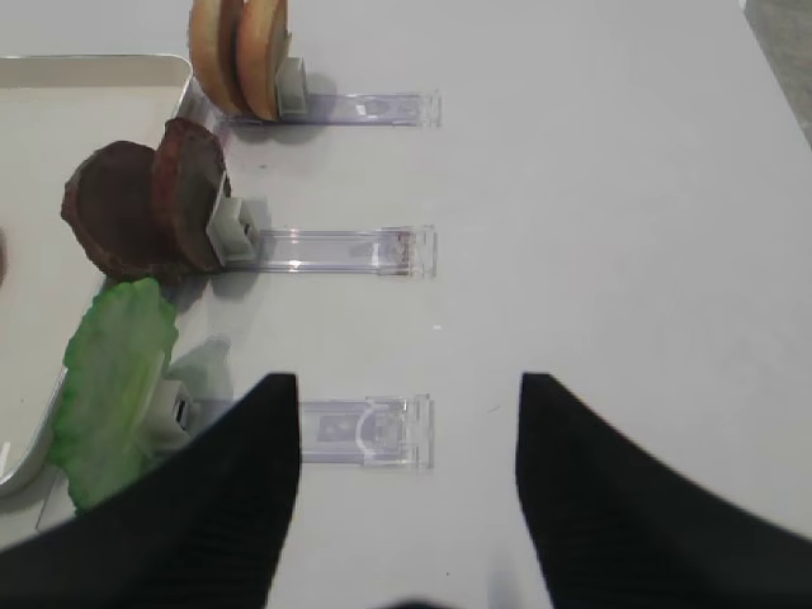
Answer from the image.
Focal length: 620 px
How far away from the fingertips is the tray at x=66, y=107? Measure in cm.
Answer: 44.1 centimeters
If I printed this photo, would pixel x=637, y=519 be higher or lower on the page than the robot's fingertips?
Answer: lower
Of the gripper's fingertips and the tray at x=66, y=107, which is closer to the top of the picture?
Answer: the tray at x=66, y=107
